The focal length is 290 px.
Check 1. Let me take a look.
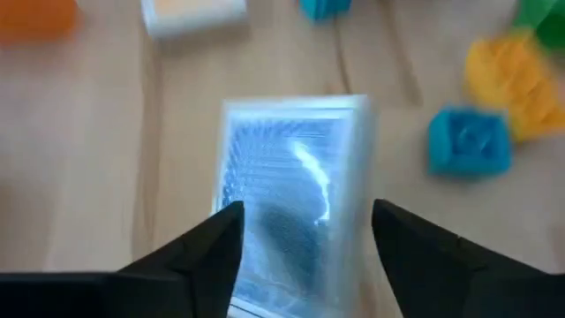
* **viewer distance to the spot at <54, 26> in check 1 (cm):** 18.6
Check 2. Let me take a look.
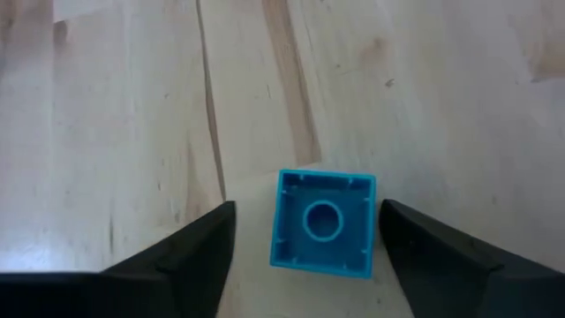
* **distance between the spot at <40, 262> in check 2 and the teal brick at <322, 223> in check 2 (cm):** 12.7
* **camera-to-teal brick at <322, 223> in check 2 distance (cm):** 9.5
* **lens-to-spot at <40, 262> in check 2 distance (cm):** 12.5
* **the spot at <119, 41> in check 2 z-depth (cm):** 14.3
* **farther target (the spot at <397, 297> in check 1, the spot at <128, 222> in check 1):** spot at <128, 222> in check 1
